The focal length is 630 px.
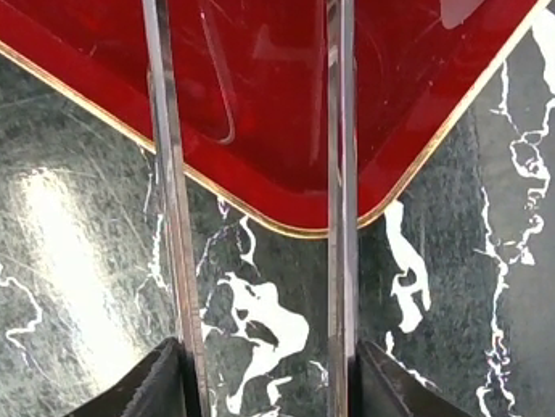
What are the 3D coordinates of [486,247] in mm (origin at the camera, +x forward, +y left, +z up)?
(219, -73, -14)

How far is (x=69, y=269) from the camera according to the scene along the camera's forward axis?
224 mm

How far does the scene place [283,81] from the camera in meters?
0.202

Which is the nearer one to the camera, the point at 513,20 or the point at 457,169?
the point at 513,20

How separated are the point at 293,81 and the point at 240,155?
1.14 inches

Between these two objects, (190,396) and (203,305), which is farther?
(203,305)

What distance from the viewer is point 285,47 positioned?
200 mm

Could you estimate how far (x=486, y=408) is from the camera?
0.238 m

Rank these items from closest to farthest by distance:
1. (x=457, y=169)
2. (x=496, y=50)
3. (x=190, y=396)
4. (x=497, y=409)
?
(x=190, y=396) → (x=496, y=50) → (x=457, y=169) → (x=497, y=409)

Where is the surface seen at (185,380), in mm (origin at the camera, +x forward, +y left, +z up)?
(138, 21, -39)

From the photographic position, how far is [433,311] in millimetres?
226

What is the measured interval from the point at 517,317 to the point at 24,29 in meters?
0.191

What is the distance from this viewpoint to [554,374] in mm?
233

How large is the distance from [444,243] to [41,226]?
0.141 meters

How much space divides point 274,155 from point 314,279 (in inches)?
1.85

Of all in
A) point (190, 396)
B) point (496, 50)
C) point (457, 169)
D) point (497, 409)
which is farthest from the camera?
point (497, 409)

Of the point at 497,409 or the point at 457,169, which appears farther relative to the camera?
the point at 497,409

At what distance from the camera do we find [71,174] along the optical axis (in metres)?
0.214

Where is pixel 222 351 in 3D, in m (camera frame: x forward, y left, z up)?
(0.232, 0.020, -0.054)

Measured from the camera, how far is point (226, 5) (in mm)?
197

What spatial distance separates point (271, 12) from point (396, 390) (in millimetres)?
131

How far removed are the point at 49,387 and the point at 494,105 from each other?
0.625 ft

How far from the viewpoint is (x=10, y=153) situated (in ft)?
0.695
